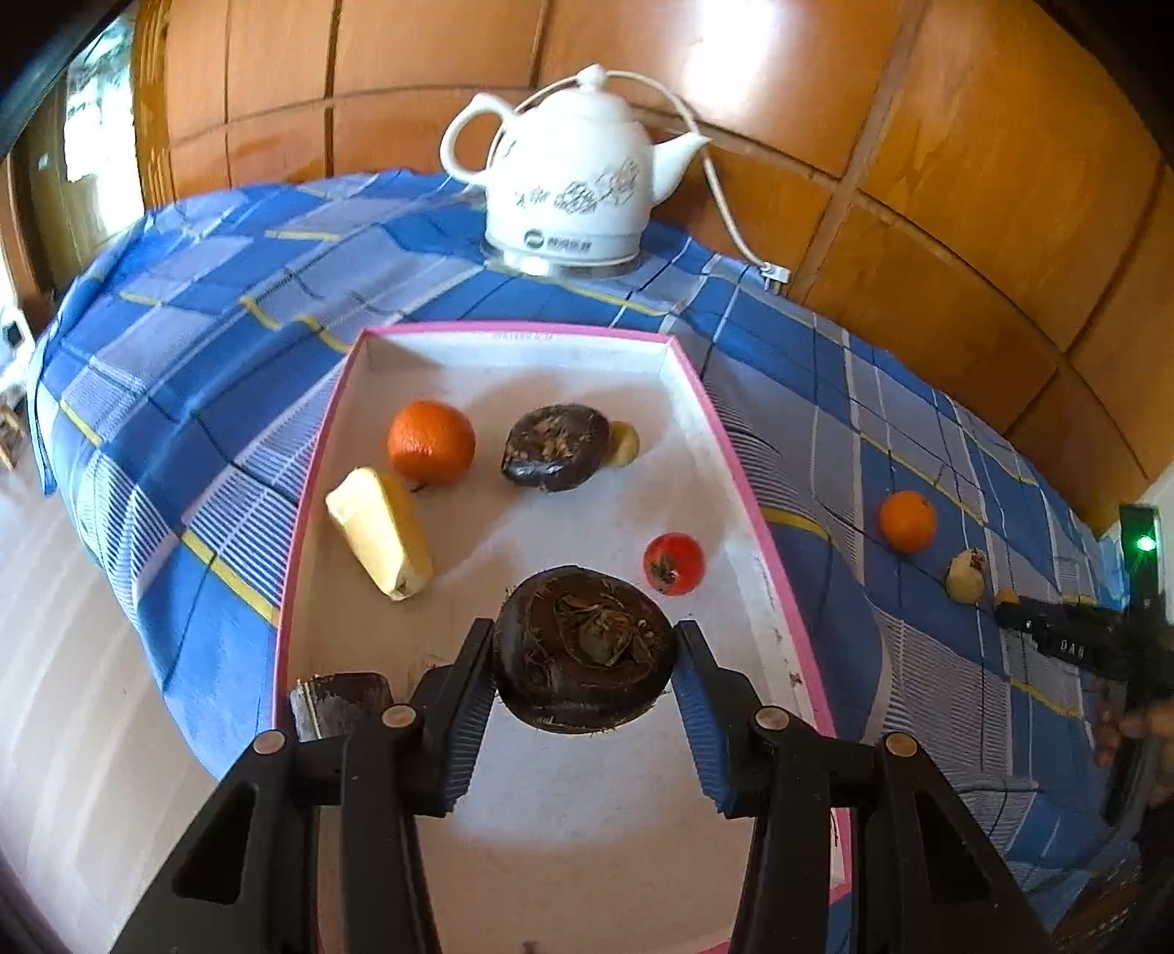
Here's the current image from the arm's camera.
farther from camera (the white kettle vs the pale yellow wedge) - The white kettle.
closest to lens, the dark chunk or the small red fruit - The dark chunk.
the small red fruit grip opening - 0.026 metres.
